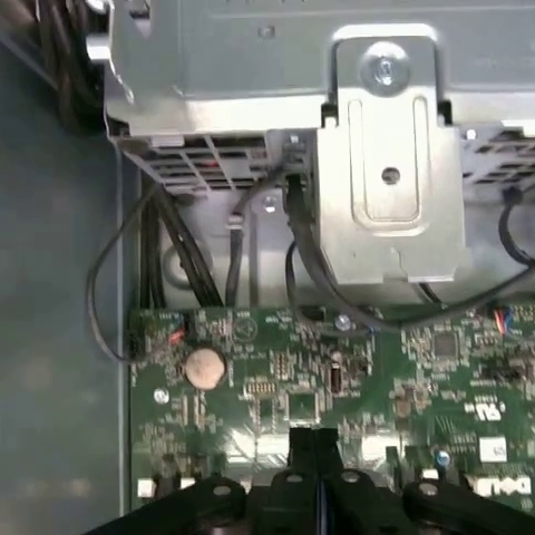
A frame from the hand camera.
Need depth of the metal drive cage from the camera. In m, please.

0.149 m

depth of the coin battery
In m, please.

0.221 m

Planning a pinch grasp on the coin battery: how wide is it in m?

0.021 m

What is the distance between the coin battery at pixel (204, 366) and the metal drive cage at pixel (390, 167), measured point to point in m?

0.133 m

